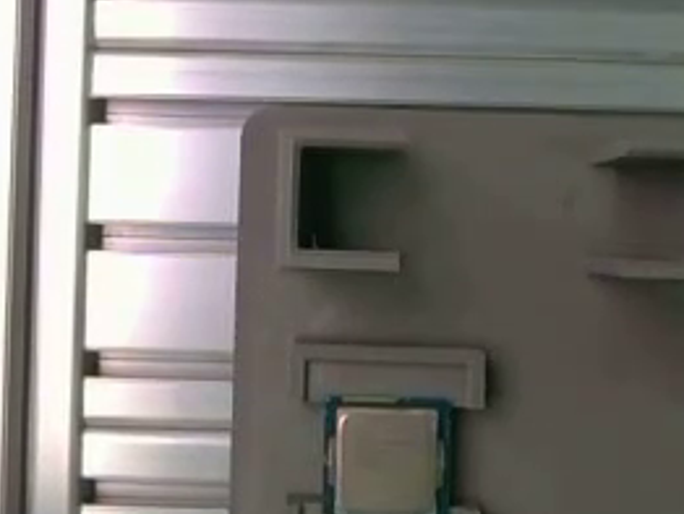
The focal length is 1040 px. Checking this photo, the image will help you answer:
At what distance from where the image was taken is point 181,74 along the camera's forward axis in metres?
0.325

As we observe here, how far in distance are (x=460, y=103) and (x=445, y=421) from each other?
9.9cm

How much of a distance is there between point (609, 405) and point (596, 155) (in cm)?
7.7

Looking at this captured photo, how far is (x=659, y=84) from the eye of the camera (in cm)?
32.6

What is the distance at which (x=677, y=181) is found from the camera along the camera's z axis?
1.032ft

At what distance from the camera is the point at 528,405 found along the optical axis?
322 millimetres

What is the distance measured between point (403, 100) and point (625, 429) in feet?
0.402

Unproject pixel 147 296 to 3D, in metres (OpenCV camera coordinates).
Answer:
(-0.061, 0.012, 0.327)

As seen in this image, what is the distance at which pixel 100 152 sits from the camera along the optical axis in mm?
325

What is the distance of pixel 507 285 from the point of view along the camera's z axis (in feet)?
1.052

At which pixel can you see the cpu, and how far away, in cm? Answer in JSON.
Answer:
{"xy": [387, 457], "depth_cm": 30.8}

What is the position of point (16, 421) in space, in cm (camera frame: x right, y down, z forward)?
(-10.3, 5.2, 33.0)

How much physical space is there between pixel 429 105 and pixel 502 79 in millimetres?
25

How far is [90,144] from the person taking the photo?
327mm

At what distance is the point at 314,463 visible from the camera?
0.320m
